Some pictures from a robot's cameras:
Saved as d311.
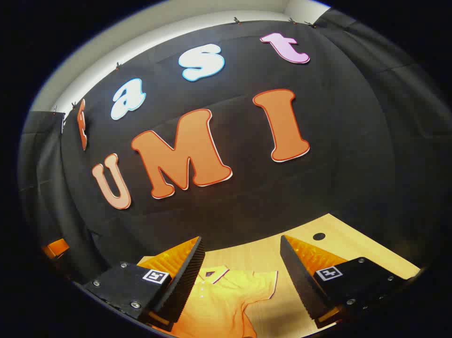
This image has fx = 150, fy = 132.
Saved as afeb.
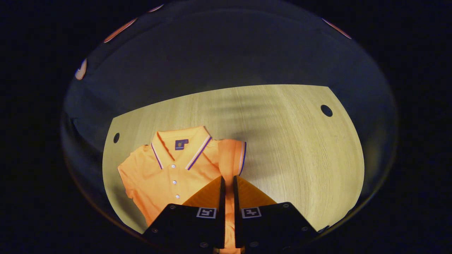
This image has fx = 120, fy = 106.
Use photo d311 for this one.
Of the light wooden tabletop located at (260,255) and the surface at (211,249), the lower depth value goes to the light wooden tabletop located at (260,255).
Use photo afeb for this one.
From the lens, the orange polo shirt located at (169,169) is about 23.4 cm away.
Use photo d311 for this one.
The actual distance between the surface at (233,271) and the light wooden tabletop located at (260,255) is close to 12.9 cm.
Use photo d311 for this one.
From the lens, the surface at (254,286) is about 31.7 cm away.
